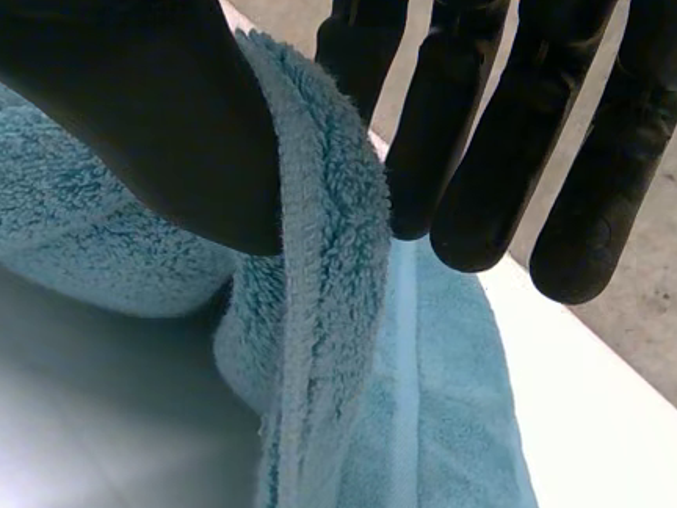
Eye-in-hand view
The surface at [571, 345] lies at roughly 57 cm from the camera.
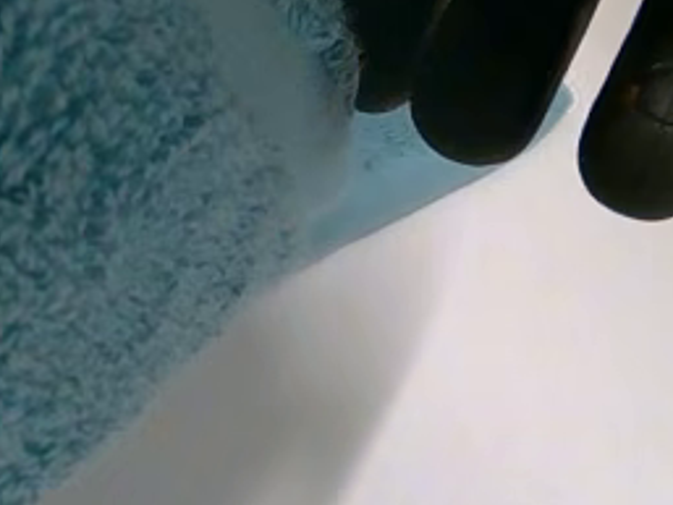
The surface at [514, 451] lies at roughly 24 cm from the camera.
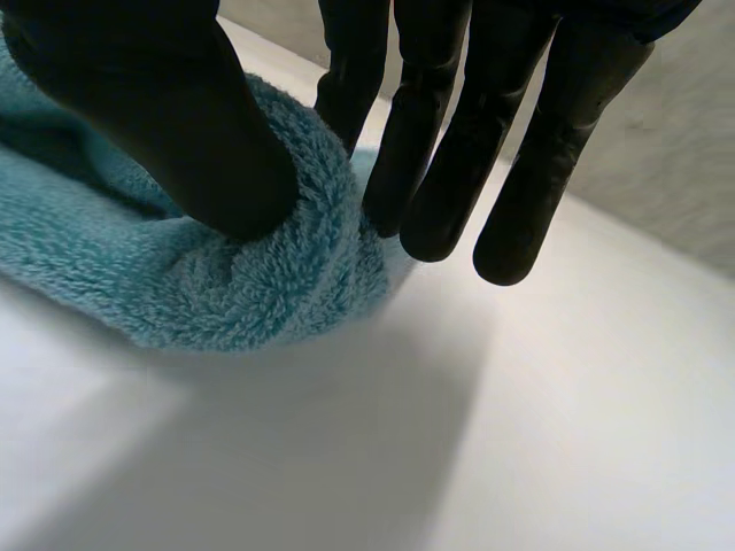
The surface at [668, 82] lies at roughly 52 cm from the camera.
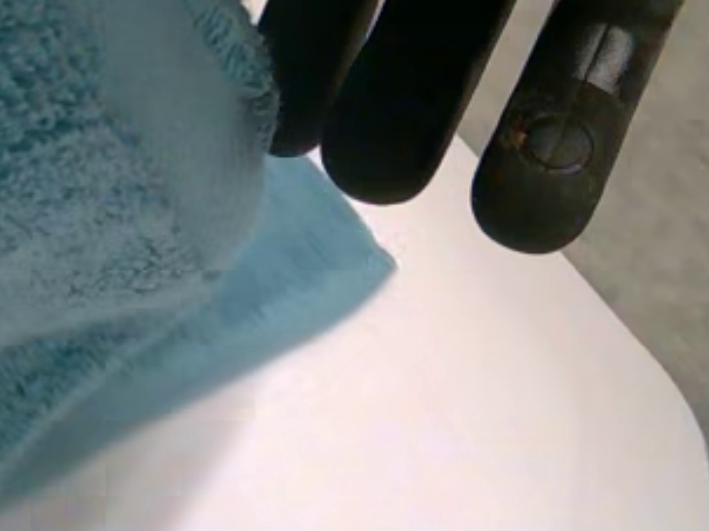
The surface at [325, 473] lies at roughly 29 cm from the camera.
